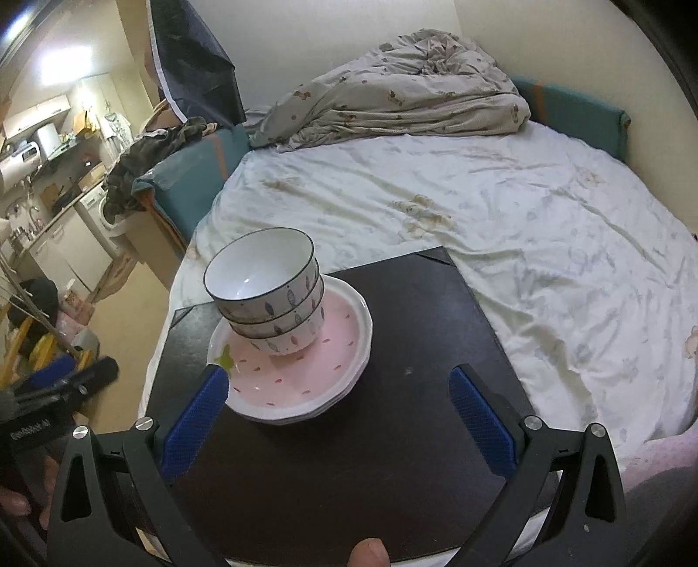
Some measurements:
Looking at the bowls located at column 266, row 300 and point column 175, row 370, the camera sits closer to the bowls located at column 266, row 300.
From the lens, point column 518, row 236 is about 36 cm away.
How much farther point column 549, row 268 is than point column 527, row 359 from the camera: 5 cm.
Comparing how far point column 372, row 514 and point column 168, row 197 are from the camera, the farther is point column 168, row 197.
Judging by eye, point column 233, row 431 is 27 cm from the camera.
The real-world distance between point column 233, row 431 and the bowls located at column 266, row 300 is approximately 17 cm.
